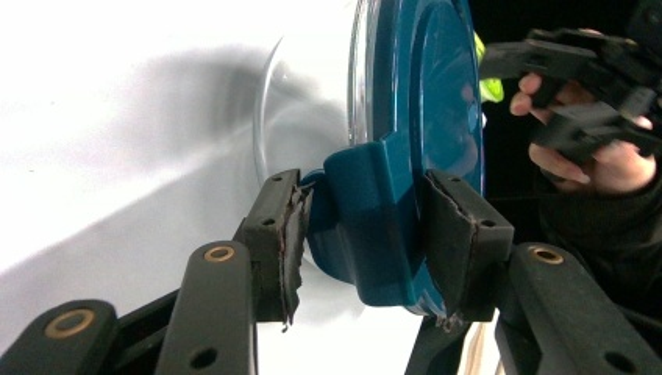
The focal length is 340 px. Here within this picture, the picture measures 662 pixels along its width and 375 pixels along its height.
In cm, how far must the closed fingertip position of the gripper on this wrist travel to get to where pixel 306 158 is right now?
9.0

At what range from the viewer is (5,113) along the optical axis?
0.345ft

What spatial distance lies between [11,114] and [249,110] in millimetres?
94

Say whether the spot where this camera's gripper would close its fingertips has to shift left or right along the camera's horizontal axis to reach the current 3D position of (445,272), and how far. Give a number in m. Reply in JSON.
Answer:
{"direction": "right", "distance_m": 0.018}

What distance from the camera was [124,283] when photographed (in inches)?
4.35

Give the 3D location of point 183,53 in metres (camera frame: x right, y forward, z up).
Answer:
(-0.071, 0.162, 0.064)

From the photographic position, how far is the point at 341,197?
0.311ft

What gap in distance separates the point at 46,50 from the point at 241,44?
0.095 meters

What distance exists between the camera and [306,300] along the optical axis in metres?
0.159

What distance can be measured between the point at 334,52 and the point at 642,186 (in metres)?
0.272

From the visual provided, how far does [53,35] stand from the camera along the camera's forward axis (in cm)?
12.3

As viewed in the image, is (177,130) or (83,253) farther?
(177,130)

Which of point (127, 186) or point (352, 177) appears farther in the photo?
point (127, 186)

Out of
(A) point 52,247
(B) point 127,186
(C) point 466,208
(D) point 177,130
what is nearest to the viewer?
(C) point 466,208

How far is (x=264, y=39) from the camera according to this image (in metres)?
0.209

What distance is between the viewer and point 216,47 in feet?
0.585

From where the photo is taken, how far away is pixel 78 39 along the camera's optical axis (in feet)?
0.423

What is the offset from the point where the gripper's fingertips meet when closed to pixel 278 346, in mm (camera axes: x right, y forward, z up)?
(-31, 27, -58)

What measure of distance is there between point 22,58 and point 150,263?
3.19 inches

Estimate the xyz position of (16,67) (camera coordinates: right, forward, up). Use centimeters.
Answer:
(-10.4, 11.1, 4.0)

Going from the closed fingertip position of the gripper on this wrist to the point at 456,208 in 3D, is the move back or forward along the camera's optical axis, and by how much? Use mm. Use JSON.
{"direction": "back", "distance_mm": 35}

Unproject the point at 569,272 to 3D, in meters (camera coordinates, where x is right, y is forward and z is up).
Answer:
(0.043, 0.060, -0.015)

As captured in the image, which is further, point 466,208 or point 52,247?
point 52,247

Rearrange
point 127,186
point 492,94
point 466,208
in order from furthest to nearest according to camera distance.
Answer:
point 492,94 > point 127,186 > point 466,208

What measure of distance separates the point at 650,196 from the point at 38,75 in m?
0.398

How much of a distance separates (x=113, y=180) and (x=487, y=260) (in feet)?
0.400

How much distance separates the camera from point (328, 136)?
219 millimetres
